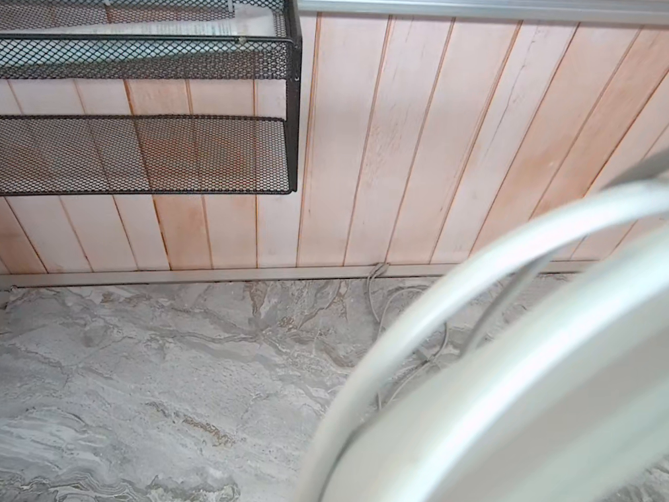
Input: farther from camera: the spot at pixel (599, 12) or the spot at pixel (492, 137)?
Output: The spot at pixel (492, 137)
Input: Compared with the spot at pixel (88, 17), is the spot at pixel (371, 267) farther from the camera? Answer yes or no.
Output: Yes
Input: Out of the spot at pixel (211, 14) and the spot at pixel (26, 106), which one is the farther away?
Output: The spot at pixel (26, 106)
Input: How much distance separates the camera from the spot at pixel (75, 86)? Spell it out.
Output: Forty-nine centimetres
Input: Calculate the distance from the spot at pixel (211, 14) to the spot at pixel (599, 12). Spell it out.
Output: Thirty-seven centimetres
